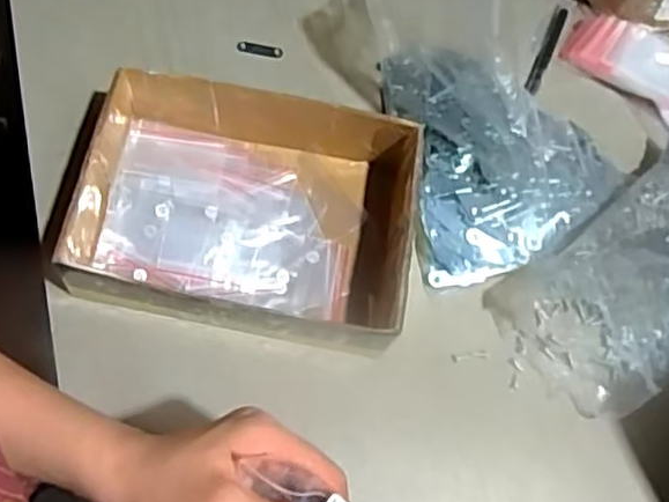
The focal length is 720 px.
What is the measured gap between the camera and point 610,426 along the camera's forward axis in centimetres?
57.3

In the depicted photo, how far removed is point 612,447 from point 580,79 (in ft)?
1.069

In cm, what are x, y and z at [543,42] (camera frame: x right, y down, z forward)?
(19.5, -19.8, 69.8)

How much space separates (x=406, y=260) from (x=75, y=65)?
34.7 cm

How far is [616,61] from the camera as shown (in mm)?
682

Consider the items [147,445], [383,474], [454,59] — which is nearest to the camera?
[147,445]

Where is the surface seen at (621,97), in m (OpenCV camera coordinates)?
(0.255, -0.140, 0.680)

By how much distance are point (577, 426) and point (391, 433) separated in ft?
0.453

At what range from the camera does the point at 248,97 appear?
57.1 cm

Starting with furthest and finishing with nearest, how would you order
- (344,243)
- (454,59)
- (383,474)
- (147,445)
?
1. (454,59)
2. (344,243)
3. (383,474)
4. (147,445)

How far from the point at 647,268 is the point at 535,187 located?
101 mm

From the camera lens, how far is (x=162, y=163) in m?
0.587

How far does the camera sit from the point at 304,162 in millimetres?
623

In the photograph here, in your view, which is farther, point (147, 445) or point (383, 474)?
point (383, 474)

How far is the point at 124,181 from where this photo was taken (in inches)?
22.43

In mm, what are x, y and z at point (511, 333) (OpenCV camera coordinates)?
(137, 64, 595)

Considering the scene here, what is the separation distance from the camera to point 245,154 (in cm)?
60.7

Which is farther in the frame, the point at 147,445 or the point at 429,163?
the point at 429,163

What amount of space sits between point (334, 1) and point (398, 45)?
78 millimetres

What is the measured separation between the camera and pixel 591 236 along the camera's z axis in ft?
1.983

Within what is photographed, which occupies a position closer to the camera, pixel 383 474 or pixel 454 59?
pixel 383 474

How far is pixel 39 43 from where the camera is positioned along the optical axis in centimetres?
62.6

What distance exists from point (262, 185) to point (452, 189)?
0.508 feet
